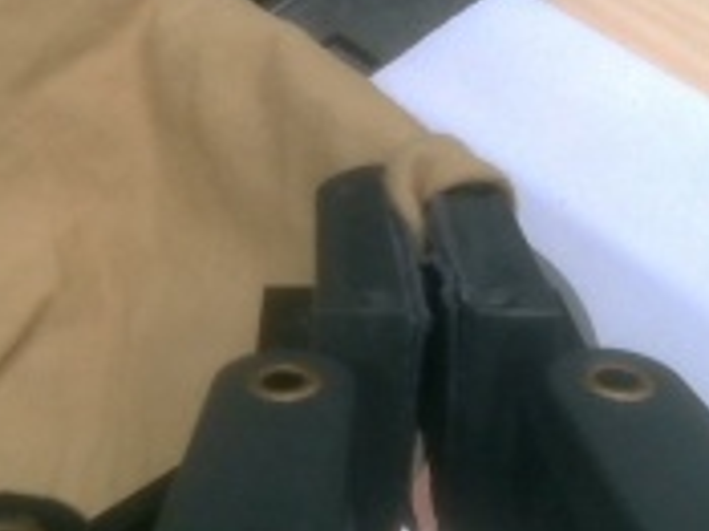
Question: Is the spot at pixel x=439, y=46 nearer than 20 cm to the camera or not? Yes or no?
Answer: no

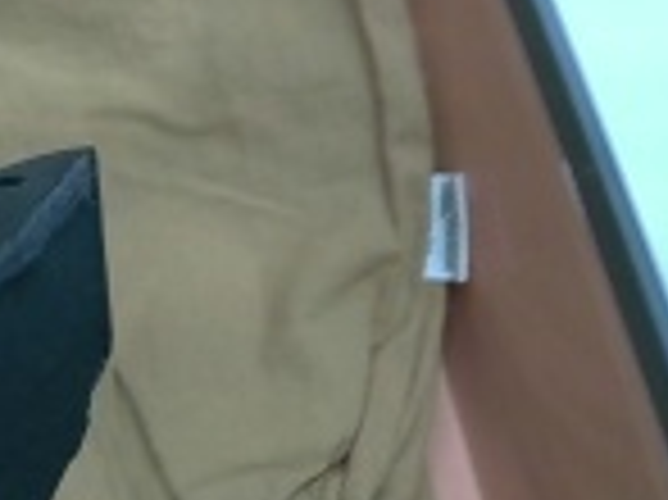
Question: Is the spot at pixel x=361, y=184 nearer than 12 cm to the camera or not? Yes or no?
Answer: no

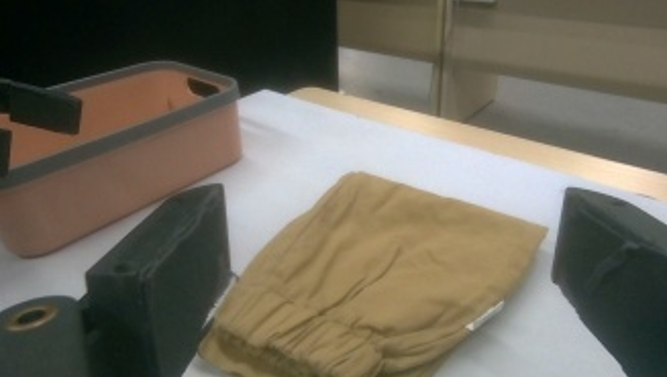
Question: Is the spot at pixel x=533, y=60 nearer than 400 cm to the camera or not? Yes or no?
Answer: yes

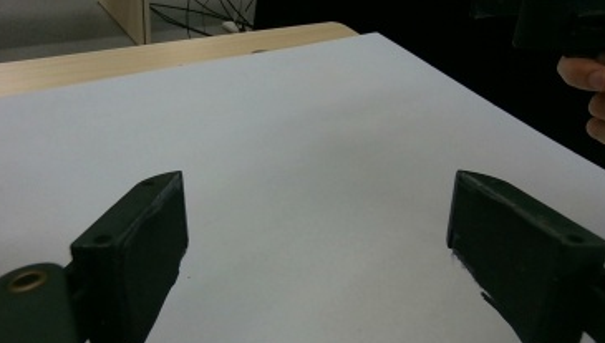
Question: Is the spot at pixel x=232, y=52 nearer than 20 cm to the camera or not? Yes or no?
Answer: no

